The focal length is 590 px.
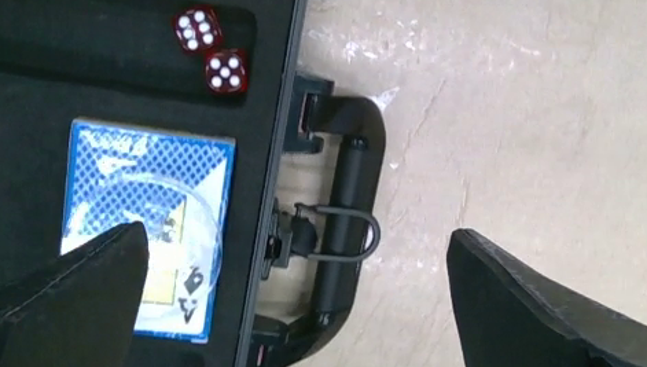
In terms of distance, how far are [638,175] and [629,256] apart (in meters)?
0.050

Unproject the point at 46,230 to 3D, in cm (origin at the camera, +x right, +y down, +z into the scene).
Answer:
(-11.8, 1.9, 25.3)

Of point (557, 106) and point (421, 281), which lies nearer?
point (557, 106)

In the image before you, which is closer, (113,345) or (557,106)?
(113,345)

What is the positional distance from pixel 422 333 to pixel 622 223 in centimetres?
13.3

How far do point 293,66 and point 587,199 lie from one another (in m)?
0.197

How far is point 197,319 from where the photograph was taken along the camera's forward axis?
10.35 inches

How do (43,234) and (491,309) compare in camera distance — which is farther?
(43,234)

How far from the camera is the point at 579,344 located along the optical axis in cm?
7.8

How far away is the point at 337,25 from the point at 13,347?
23.9 cm

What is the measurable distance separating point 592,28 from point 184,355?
26.7 cm

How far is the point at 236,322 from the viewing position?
0.276 metres

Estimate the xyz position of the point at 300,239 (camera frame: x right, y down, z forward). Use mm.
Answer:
(-11, 26, 282)

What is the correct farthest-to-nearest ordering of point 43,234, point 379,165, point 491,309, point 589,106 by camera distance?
point 589,106 > point 379,165 > point 43,234 > point 491,309

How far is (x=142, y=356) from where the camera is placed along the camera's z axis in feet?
0.936

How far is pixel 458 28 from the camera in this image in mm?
302

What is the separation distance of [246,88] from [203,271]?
0.079 meters

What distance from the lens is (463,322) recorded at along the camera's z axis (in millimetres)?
134

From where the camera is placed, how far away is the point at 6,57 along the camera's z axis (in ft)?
0.822

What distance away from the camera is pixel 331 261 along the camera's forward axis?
0.304m

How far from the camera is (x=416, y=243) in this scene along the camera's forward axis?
335 mm

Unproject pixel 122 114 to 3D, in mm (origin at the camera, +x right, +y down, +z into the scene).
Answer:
(-82, -28, 242)

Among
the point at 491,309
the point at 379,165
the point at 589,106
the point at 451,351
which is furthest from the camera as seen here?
the point at 451,351
